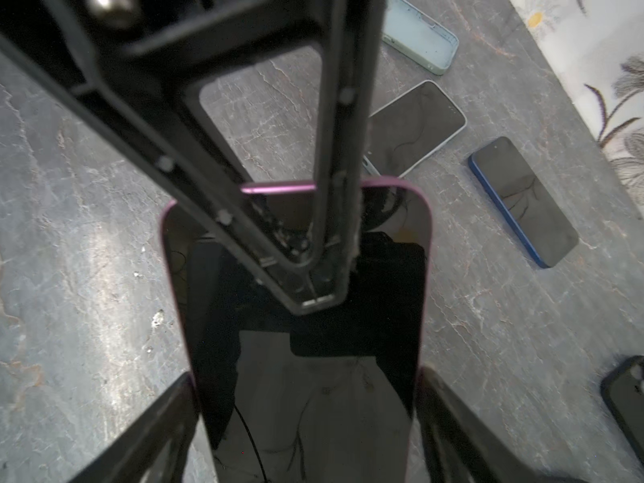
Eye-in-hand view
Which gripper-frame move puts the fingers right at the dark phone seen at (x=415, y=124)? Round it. right 5 inches, up 2 inches, forward 11 inches
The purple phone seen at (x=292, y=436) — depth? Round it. 4 inches
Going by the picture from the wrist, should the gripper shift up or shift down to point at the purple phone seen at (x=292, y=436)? down
